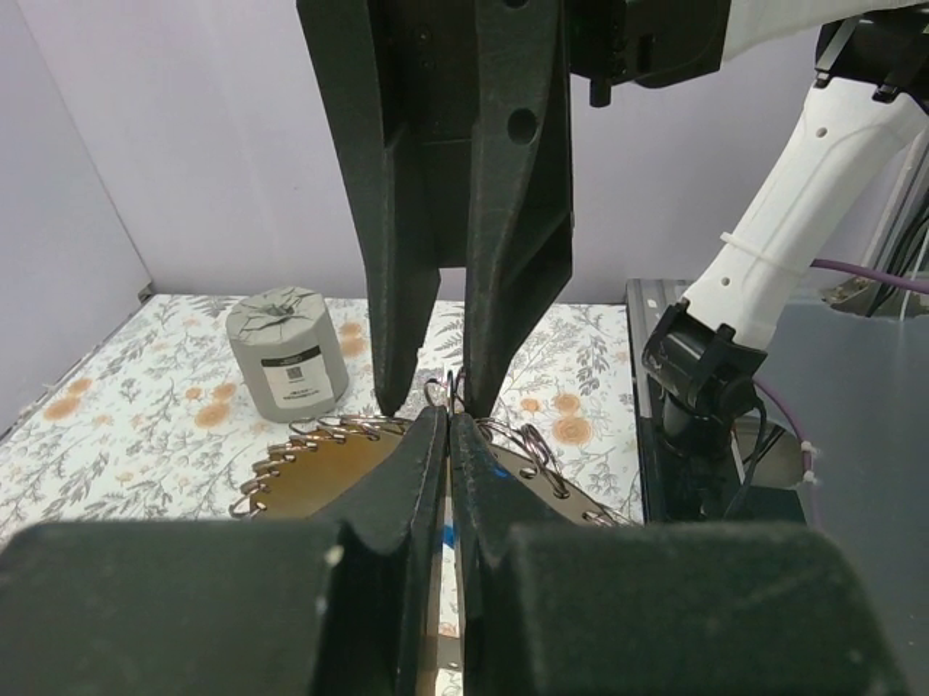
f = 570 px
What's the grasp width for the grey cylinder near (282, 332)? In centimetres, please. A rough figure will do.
Close to 10 centimetres.
